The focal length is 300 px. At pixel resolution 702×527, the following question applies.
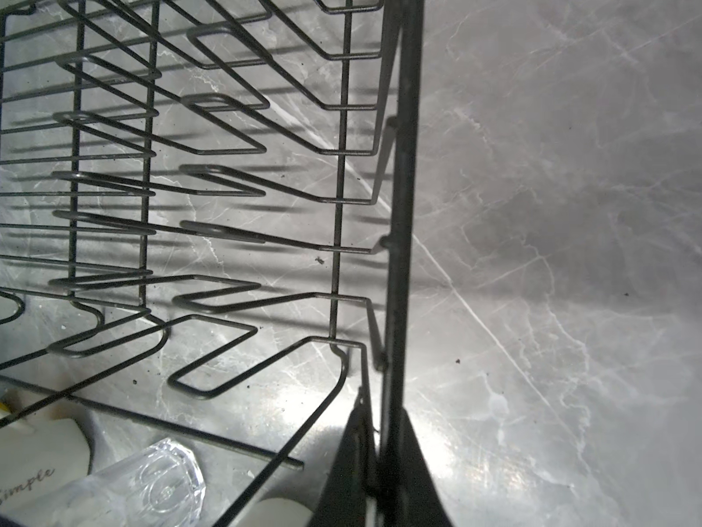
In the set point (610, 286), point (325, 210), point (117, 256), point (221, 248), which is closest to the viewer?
point (610, 286)

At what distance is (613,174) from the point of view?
0.138 m

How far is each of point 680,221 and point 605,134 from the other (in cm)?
5.3

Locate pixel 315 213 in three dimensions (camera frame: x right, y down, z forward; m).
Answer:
(-0.021, -0.031, 0.194)

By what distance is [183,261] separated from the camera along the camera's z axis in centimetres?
23.4

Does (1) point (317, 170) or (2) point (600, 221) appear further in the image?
(1) point (317, 170)

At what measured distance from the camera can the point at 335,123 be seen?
188 mm

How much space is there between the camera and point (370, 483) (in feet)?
0.232

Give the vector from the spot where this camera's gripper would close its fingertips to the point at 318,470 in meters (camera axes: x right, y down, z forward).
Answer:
(-0.028, 0.079, 0.104)

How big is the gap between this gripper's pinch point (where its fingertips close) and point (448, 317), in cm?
9.0

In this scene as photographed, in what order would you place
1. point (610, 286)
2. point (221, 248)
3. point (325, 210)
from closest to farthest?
point (610, 286)
point (325, 210)
point (221, 248)

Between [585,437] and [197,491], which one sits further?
[197,491]

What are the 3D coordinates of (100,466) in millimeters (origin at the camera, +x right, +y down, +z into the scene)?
(-207, 158, 272)

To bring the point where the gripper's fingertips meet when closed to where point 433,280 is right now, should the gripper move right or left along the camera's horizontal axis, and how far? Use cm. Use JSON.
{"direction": "right", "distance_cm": 4.2}

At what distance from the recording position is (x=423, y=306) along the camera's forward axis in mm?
173

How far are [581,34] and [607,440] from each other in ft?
0.648

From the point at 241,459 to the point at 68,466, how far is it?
15.0 centimetres

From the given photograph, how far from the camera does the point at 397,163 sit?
0.059 meters

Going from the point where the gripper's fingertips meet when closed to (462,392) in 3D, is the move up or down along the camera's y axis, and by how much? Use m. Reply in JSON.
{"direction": "down", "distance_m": 0.021}

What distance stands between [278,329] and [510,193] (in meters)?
0.166

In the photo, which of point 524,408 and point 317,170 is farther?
point 317,170

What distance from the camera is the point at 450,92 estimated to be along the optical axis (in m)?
0.165

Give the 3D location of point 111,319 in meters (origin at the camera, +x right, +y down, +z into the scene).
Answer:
(-0.195, 0.042, 0.264)

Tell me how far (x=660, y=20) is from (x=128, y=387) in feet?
1.352

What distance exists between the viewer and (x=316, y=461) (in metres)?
0.200

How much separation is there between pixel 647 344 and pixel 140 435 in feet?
1.142

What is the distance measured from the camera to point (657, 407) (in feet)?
0.437
